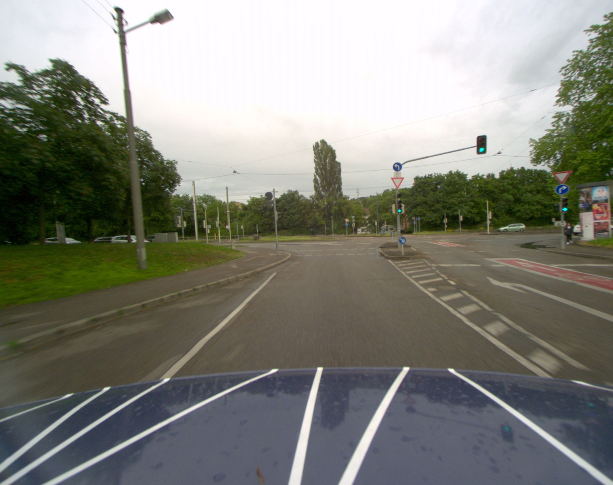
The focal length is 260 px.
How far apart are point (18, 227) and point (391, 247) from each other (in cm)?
2292

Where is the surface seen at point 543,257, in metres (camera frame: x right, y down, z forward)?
(12.63, 0.78, 12.87)

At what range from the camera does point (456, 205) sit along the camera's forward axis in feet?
167

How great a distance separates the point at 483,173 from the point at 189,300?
63508 millimetres

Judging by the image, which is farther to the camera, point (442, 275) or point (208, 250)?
point (208, 250)

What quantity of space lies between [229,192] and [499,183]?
61.0 meters

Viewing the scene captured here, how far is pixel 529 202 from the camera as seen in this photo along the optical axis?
5028cm

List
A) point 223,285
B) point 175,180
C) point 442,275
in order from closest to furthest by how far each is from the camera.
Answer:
point 223,285 < point 442,275 < point 175,180

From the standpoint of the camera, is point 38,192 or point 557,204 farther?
point 557,204

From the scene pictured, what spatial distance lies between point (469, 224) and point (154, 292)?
204ft

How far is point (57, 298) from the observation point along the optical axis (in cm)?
705

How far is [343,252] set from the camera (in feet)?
63.8

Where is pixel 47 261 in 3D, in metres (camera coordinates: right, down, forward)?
(-8.73, 0.63, 9.16)

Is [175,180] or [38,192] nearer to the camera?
[38,192]

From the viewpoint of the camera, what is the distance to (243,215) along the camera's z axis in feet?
218

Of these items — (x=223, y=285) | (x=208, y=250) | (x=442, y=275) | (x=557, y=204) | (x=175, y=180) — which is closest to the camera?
(x=223, y=285)

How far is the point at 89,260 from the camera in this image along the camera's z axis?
10.2 m

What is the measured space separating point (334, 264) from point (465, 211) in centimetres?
4832

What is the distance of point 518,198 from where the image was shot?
53.0 metres

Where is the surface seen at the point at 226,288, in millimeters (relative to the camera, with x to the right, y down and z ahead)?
(-2575, 1491, 8501)

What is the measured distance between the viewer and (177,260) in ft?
41.5

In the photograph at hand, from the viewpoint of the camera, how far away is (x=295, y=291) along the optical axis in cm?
753

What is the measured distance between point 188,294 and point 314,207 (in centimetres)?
5548
